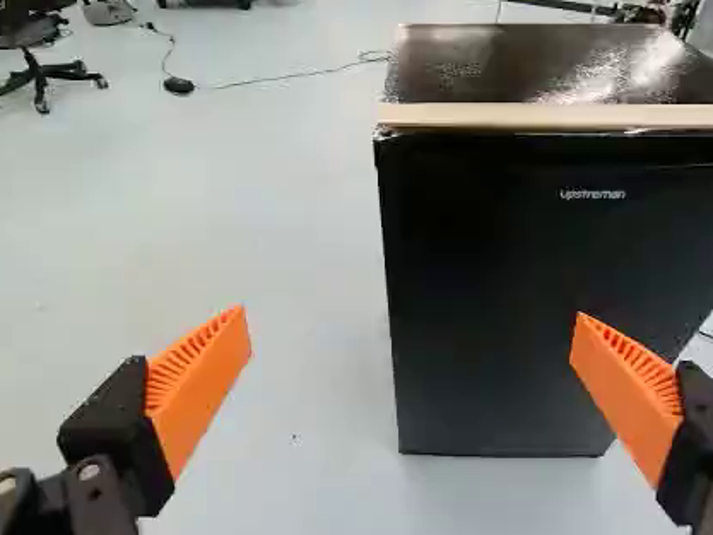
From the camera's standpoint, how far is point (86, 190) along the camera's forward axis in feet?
6.011

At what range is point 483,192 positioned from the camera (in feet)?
1.408

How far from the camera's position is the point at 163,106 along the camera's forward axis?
7.890 feet

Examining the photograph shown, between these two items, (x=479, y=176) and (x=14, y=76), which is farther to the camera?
(x=14, y=76)

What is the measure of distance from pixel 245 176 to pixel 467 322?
1.450 metres

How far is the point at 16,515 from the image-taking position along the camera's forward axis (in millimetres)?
110

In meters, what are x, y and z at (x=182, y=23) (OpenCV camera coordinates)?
(-1.537, -2.179, 3.691)

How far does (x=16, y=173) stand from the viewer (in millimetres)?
1994

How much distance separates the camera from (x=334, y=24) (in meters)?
3.405

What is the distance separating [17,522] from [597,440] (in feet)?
3.198

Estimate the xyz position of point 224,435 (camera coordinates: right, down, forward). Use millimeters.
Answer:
(-293, 382, 1025)

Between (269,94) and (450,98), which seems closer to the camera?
(450,98)

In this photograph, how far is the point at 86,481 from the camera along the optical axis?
114 mm

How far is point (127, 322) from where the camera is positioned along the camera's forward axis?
4.257 feet

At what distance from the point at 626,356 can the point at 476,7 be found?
4473 millimetres

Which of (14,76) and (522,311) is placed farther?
(14,76)

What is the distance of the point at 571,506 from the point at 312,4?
4.537 meters
